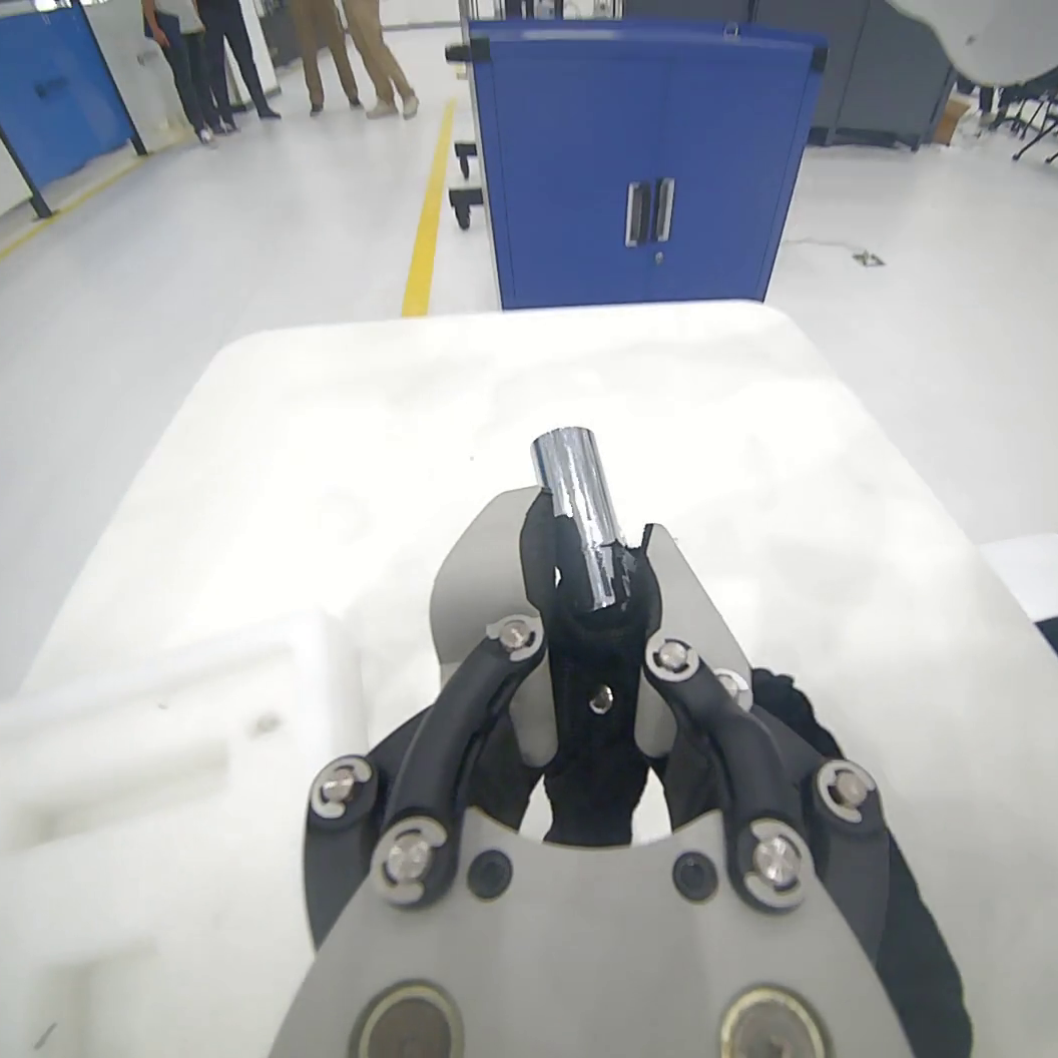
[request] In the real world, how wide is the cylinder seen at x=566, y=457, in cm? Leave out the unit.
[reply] 1.5
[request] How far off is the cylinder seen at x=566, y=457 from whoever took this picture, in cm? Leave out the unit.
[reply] 13.4
